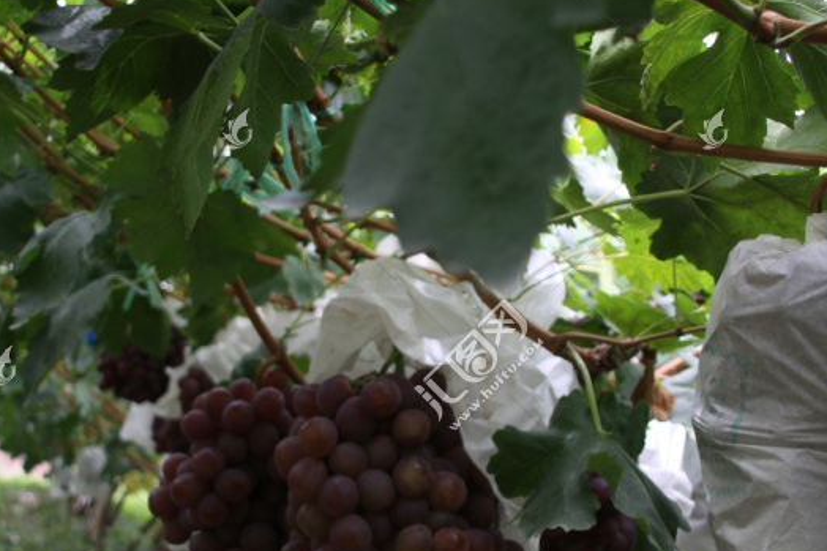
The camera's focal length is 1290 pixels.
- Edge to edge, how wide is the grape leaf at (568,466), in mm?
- Around 117mm across.
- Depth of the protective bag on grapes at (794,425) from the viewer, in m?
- 0.877m.
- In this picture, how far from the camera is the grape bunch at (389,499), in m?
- The depth is 1.025m.
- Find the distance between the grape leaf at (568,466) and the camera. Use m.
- Depth: 1.017m.
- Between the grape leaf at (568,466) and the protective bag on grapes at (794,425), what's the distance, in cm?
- That's roughly 20.5cm.
